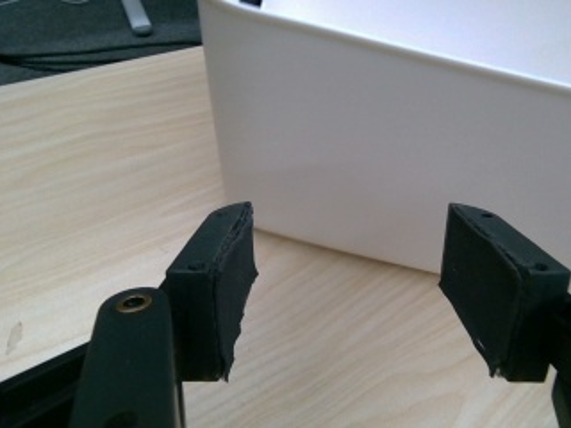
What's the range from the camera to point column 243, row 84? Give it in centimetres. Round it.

17cm.

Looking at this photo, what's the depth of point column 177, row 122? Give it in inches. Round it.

12in.

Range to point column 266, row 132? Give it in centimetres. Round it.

19cm.

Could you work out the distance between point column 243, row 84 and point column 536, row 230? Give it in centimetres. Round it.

16cm.

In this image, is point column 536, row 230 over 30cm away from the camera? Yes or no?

No.

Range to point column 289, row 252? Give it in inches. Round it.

10in.

